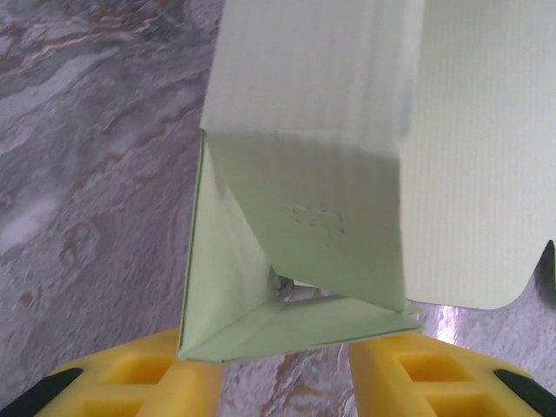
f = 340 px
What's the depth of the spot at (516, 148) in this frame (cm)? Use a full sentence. The range from the camera to the spot at (516, 148) is 17.7 centimeters.
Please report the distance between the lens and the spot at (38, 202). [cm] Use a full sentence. The spot at (38, 202) has a depth from the camera of 15.9 centimeters.
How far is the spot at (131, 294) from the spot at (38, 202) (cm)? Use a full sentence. The estimated distance from the spot at (38, 202) to the spot at (131, 294) is 6.3 centimeters.
